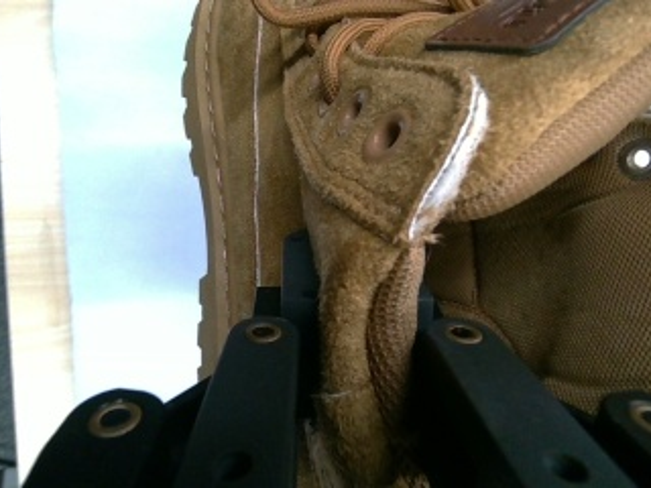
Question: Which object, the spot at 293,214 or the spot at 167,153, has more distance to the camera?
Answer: spot at 167,153

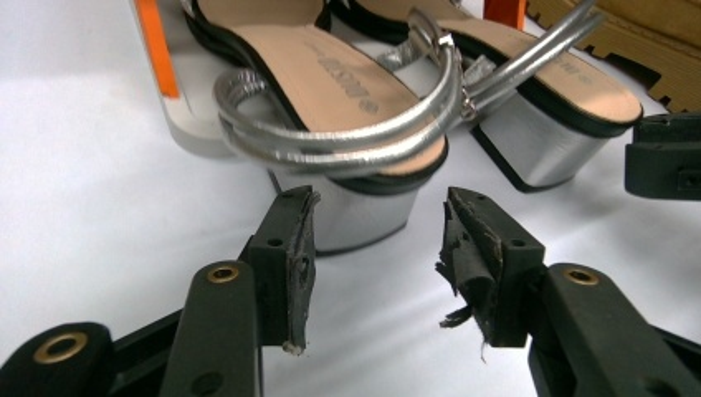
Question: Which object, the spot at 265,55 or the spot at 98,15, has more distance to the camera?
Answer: spot at 98,15

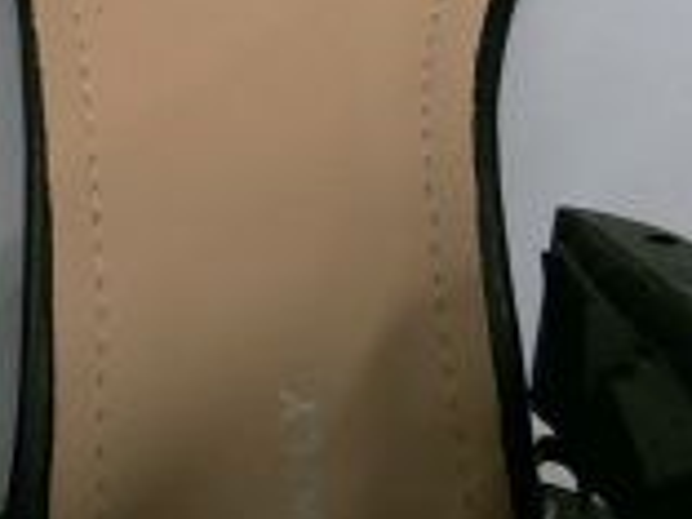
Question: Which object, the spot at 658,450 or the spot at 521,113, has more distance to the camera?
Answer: spot at 521,113

